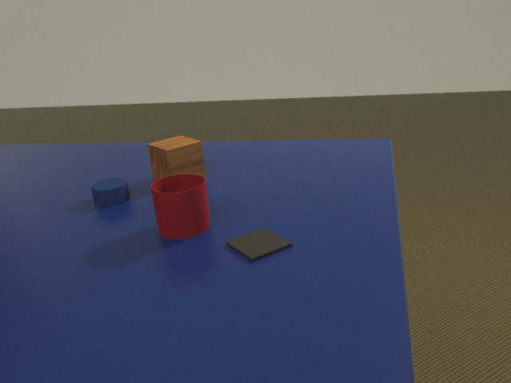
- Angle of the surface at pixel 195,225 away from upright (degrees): 1
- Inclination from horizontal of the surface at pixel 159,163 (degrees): 90
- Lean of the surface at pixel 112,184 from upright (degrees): 89
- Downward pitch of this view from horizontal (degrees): 21
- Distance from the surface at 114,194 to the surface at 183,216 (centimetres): 15.3
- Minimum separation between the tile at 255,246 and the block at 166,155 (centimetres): 19.3
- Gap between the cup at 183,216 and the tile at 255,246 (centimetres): 4.1
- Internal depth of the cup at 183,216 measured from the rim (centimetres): 4.8
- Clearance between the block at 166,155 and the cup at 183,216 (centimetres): 10.2
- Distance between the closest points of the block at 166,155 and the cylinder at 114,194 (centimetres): 5.1
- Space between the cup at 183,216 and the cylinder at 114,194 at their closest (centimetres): 9.9
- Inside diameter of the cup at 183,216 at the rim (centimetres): 5.6
